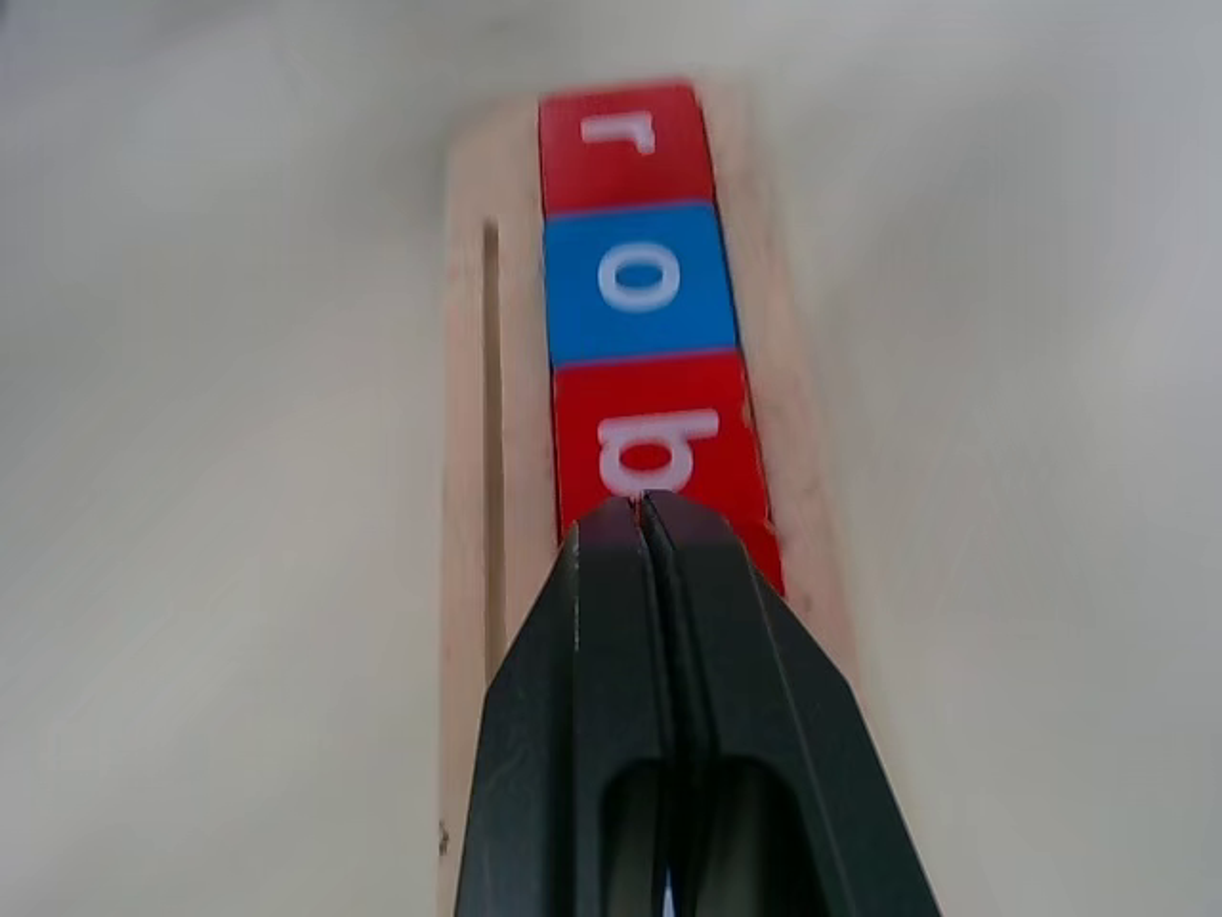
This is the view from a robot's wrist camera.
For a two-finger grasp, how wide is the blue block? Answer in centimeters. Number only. 3.1
